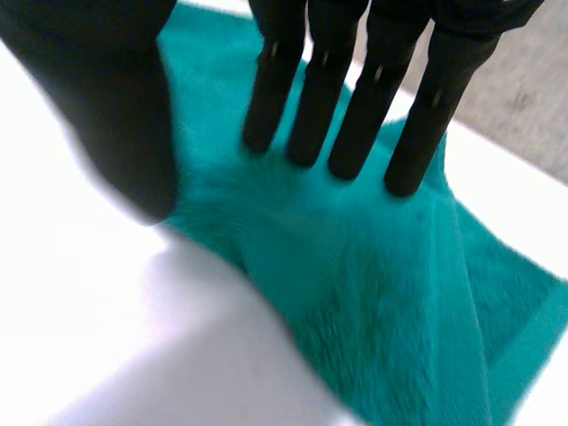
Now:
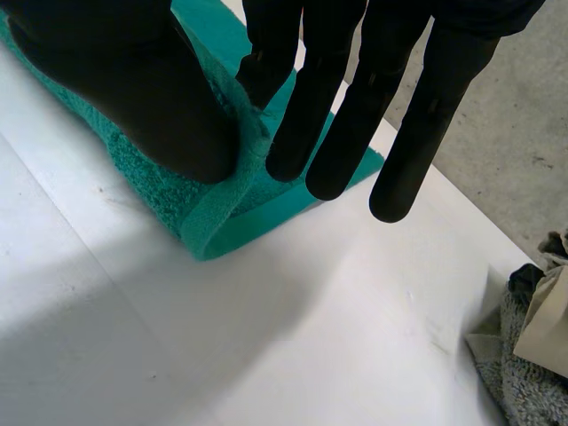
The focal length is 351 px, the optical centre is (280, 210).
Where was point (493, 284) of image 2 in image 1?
out of view
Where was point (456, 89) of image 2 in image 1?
on the gripper
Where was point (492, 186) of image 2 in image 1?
out of view
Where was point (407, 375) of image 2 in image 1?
out of view
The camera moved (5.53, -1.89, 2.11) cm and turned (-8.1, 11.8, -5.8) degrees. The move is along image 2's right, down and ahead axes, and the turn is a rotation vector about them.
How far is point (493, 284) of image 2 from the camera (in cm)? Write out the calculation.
In image 1: out of view, so can't triangulate
Depth by eye ≈ 35.0 cm
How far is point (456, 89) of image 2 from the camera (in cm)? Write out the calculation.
In image 1: it moves with the camera, so can't triangulate
Depth by eye ≈ 11.1 cm
